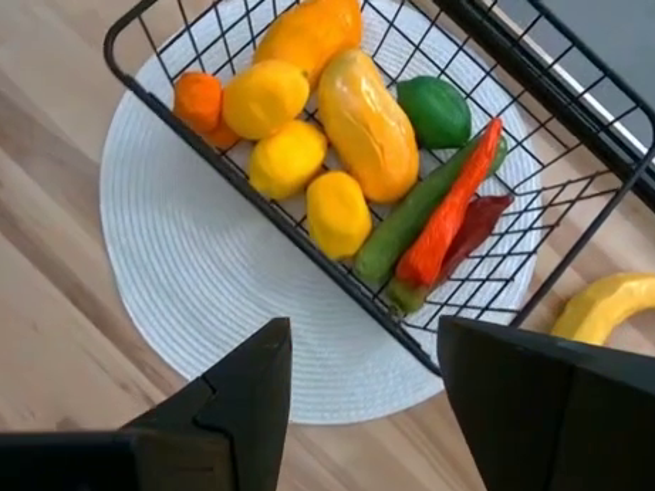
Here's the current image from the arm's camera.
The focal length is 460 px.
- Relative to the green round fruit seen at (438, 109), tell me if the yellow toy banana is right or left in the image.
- Right
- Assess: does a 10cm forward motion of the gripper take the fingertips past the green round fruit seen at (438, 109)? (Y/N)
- N
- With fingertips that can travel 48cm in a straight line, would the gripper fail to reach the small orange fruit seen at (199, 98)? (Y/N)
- N
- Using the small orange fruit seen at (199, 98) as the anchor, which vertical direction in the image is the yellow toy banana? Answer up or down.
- Down
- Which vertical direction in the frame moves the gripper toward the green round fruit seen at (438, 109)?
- Up
